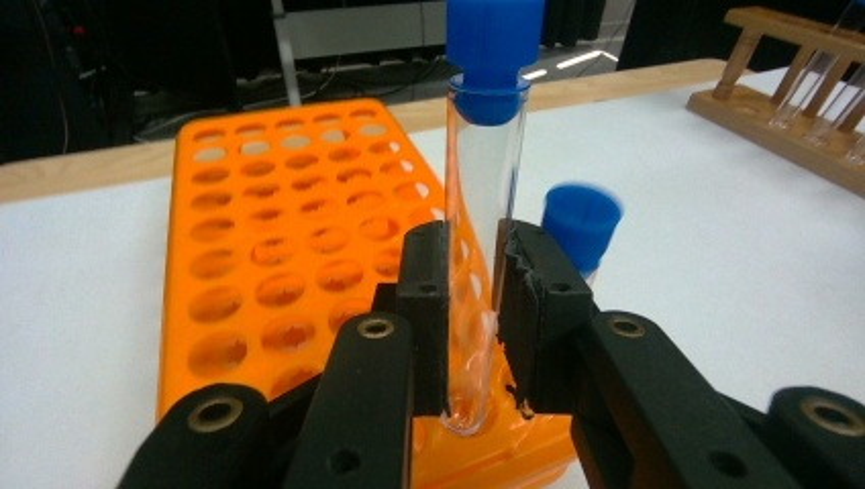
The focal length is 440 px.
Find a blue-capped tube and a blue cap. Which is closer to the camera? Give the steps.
Blue-capped tube: pixel (494, 25), depth ≈ 5.8 cm
Blue cap: pixel (580, 219), depth ≈ 9.3 cm
Compare the depths: 5.8 < 9.3
Closer to the camera: blue-capped tube
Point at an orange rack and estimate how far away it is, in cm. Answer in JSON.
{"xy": [307, 186], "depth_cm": 22.2}
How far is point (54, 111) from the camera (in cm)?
107.8
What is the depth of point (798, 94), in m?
0.439
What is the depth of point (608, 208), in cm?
9.5
